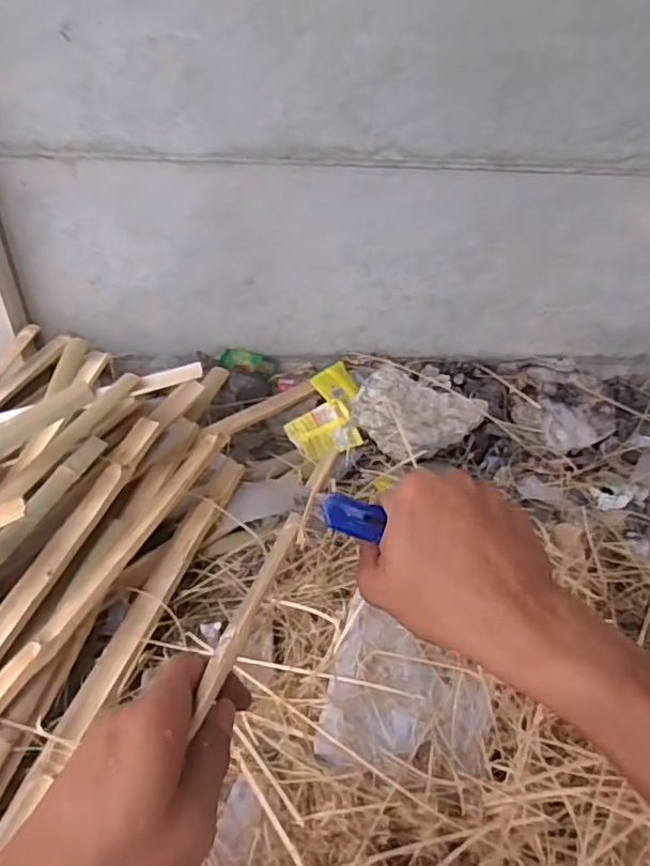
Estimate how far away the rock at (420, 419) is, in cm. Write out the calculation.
Edge pixels: (360, 386), (474, 430)
Real size ~ 22.5 cm
Size in the image = sqrt((474 - 360)**2 + (430 - 386)**2) = 122 px
Focal length ~ 630 px
Distance = focal length * real size / size in the image = 630 * 22.5 / 122 = 116.2 cm
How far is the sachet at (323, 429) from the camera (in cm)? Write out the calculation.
Edge pixels: (290, 442), (347, 411)
Real size ~ 12.3 cm
Size in the image = sqrt((347 - 290)**2 + (442 - 411)**2) = 65 px
Distance = focal length * real size / size in the image = 630 * 12.3 / 65 = 119.2 cm
